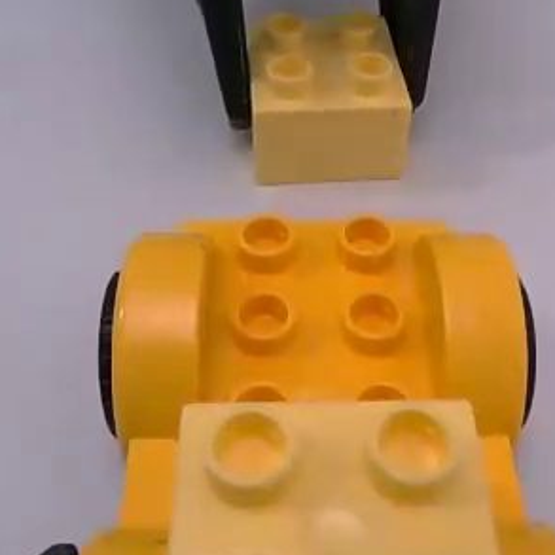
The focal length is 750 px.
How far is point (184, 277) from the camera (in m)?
0.102
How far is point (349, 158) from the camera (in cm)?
15.8
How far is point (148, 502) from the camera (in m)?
0.091
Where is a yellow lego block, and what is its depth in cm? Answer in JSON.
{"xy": [330, 93], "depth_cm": 15.1}
